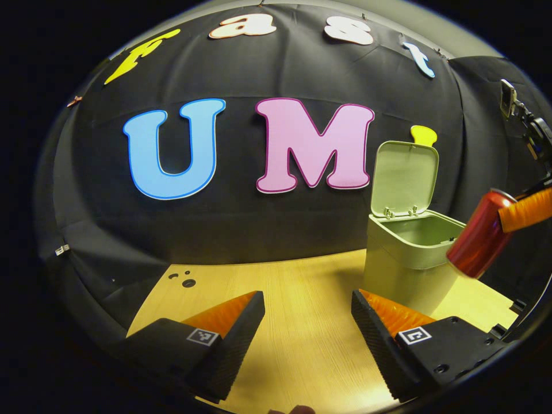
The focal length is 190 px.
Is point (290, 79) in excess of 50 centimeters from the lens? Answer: nope
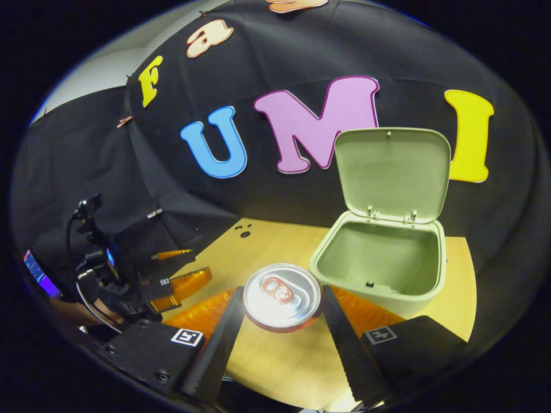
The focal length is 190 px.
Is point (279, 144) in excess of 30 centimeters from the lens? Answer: yep
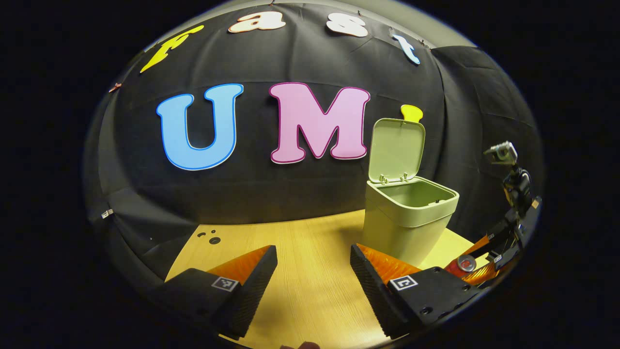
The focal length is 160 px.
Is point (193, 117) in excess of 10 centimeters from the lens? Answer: yep
